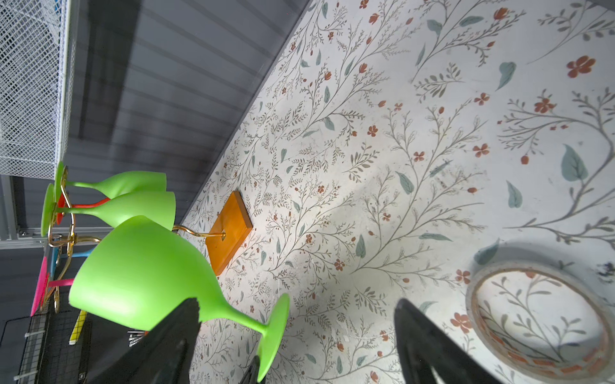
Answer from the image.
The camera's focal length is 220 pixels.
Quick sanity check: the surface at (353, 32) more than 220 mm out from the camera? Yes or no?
yes

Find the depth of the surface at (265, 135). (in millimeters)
Depth: 540 mm.

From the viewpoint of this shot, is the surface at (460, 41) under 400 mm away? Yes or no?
yes

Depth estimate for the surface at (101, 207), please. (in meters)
0.361 m.

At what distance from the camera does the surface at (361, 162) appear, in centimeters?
The camera is 34.3 cm from the surface at (361, 162).

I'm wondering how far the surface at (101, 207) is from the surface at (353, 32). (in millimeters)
Close to 513 mm.

